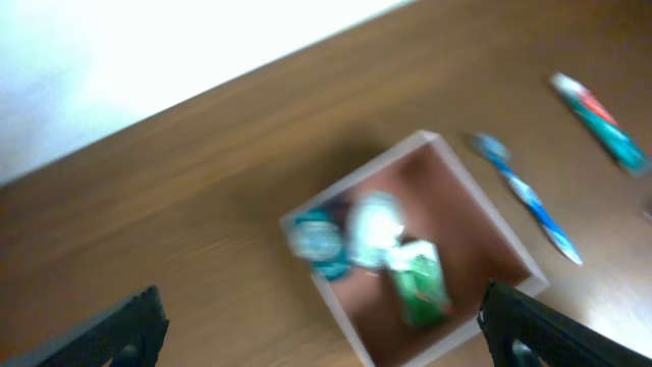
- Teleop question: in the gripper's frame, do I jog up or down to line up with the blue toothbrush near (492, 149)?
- It's down.
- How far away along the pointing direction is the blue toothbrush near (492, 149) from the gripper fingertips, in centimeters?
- 34.8 cm ahead.
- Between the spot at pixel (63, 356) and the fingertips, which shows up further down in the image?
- In the image, the spot at pixel (63, 356) appears further down.
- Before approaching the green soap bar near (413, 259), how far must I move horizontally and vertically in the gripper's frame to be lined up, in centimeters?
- Move the gripper 10.4 cm to the right and 18.7 cm down.
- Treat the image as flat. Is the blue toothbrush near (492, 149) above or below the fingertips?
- In the image, the blue toothbrush near (492, 149) is above the fingertips.
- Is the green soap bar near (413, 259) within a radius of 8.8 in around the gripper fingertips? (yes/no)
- No.
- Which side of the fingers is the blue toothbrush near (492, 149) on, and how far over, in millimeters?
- About 222 mm to the right, I think.
